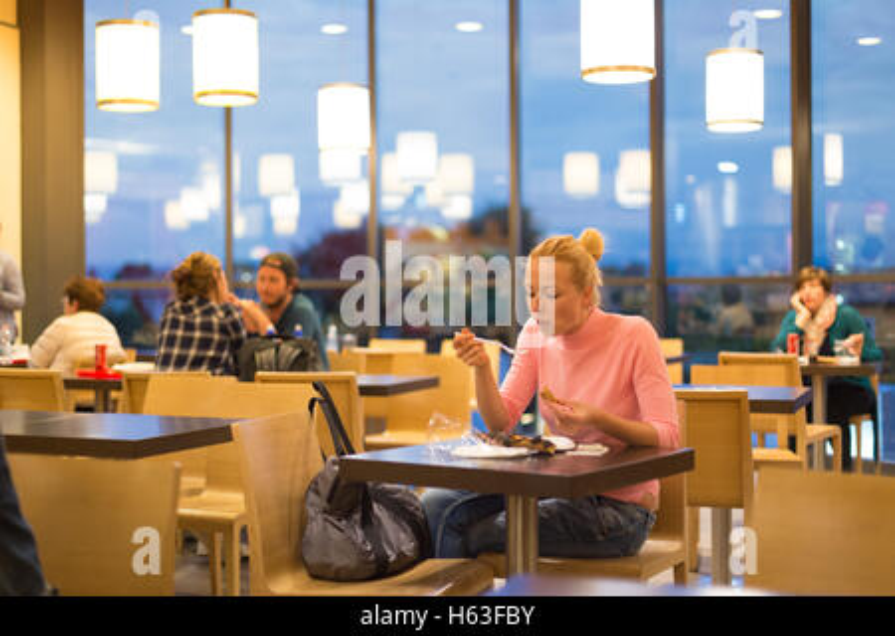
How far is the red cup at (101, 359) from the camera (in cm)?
569.9
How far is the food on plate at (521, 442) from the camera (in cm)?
285.0
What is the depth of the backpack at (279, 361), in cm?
487.1
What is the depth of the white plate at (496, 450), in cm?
275.4
